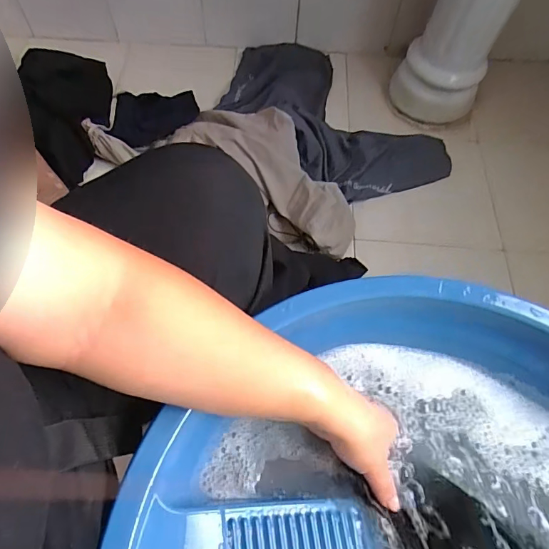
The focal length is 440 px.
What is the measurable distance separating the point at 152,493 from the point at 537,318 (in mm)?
351

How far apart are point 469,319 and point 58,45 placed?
137.0 cm

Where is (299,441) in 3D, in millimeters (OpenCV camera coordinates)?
(21, 149, 413)

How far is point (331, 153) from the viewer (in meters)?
0.974

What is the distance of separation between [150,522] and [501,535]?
0.278 m

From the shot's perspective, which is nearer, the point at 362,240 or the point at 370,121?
the point at 362,240

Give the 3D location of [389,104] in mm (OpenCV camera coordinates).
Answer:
(280, -421, 1096)

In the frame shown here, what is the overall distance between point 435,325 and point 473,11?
2.466ft

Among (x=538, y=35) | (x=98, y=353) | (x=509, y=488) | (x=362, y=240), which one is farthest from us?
(x=538, y=35)

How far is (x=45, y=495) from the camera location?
261 mm

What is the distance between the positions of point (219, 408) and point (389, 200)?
76.6cm

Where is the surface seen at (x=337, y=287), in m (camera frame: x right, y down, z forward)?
(0.056, 0.011, 0.413)

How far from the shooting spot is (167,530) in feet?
1.067

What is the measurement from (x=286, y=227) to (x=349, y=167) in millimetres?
203

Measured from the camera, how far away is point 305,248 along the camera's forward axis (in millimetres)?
889

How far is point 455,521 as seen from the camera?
39.4 centimetres

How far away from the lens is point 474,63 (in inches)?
38.23

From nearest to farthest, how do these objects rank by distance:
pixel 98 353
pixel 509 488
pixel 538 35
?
pixel 98 353 < pixel 509 488 < pixel 538 35

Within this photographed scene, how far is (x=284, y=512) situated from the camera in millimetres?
374

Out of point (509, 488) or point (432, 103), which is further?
point (432, 103)

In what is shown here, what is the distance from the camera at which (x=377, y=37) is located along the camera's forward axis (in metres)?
1.197

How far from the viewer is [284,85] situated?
1.030 metres

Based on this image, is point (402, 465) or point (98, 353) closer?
point (98, 353)
